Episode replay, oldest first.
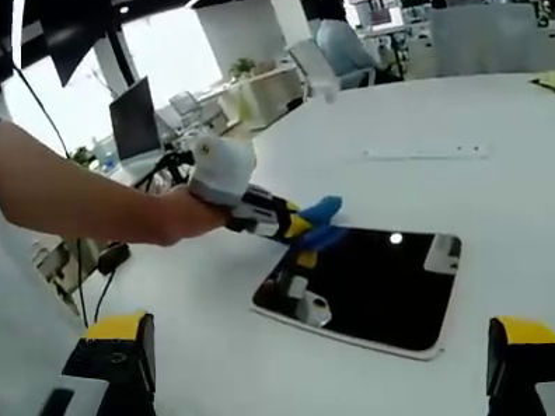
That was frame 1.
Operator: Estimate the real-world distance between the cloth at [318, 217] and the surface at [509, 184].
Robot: 11.5 in.
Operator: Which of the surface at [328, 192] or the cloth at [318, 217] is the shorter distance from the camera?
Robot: The cloth at [318, 217].
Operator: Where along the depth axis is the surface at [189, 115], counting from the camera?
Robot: 154.8 in.
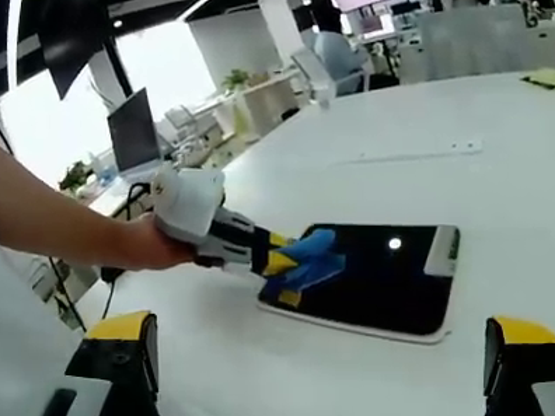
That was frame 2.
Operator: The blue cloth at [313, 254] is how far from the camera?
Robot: 14.5 in.
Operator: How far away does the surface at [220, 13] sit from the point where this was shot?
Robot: 197.0 in.
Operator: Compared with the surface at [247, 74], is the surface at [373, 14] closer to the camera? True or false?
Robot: True.
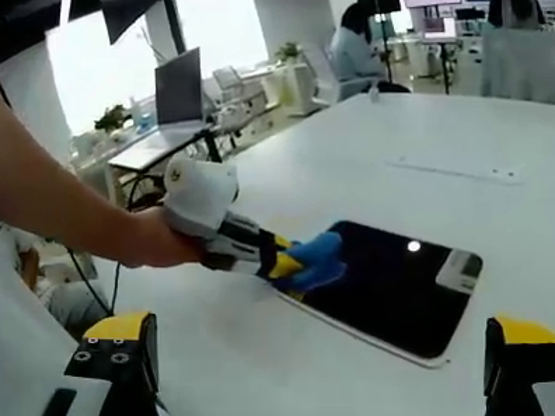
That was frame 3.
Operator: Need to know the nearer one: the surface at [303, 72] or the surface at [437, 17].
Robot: The surface at [437, 17].
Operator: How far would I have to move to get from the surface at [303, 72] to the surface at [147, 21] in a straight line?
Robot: 106.3 in.
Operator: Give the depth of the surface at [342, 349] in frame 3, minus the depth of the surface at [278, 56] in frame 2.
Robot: -217.6 in.
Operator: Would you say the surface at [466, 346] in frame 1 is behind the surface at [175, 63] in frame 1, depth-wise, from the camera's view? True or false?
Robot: False.
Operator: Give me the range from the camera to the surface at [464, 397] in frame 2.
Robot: 6.4 in.
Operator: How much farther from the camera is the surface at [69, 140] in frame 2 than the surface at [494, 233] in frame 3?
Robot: 118.7 in.
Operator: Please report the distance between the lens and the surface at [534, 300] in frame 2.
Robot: 7.4 in.
